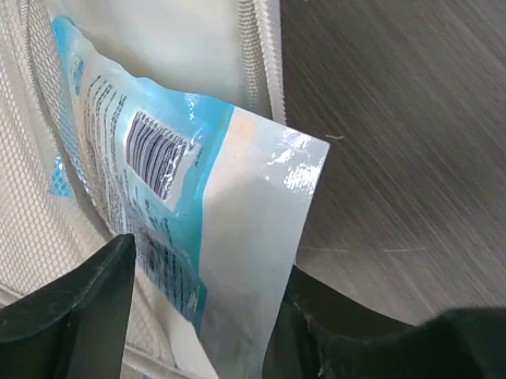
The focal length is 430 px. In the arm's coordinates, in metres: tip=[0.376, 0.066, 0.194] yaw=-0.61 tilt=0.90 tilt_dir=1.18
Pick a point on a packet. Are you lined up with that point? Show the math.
Packet: at (209, 181)
Spot straight below the gripper: (189, 245)
Offset right in the picture ≈ 0.016 m
Offset up in the picture ≈ 0.021 m
Picture right, in the arm's axes = (cos(yaw), sin(yaw)) = (cos(-0.61), sin(-0.61)) = (0.820, -0.573)
Picture up, in the arm's axes = (-sin(yaw), cos(yaw)) = (0.573, 0.820)
Move = offset right · picture right + offset up · picture up = 0.016 · (0.820, -0.573) + 0.021 · (0.573, 0.820) = (0.025, 0.008) m
Target = tip + move = (0.376, 0.066) + (0.025, 0.008) = (0.401, 0.074) m
Length of the move = √(0.025² + 0.008²) = 0.026 m
Lined up (within 0.02 m)? 0.026 ≥ 0.02, so no
